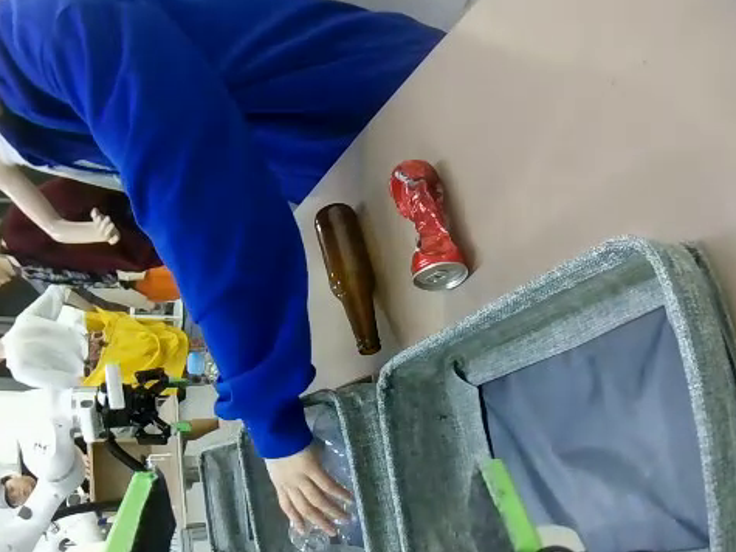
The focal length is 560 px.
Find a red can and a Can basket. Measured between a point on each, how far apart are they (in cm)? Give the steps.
Red can: pixel (428, 228), depth ≈ 50.3 cm
Can basket: pixel (722, 416), depth ≈ 23.2 cm
Offset across the image ≈ 17.2 cm
Depth offset = 50.3 - 23.2 = 27.1 cm
Total distance = √(offset across the image² + depth offset²) = √(17.2² + 27.1²) = 32.1 cm
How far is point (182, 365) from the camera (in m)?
2.74
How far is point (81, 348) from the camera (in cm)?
250.9
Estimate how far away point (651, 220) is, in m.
0.33
